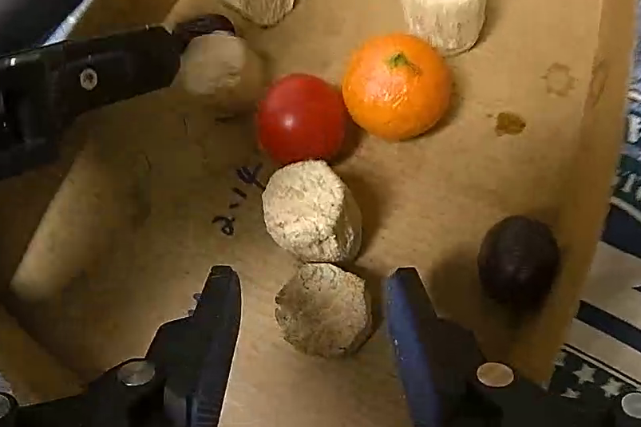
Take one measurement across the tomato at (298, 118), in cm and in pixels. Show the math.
True span ≈ 2.9 cm
Edges: (256, 123), (345, 113)
Apparent span = sqrt((345 - 256)^2 + (123 - 113)^2) = 90 px
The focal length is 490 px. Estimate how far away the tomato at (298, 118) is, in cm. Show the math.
Distance from the camera = focal length * true span / apparent span = 490 * 2.9 / 90 = 15.8 cm
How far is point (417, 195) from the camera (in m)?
0.160
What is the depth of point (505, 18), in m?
0.181
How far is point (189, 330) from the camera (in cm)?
9.2
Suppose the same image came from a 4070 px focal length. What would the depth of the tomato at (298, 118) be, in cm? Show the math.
Distance from the camera = focal length * true span / apparent span = 4070 * 2.9 / 90 = 131.1 cm
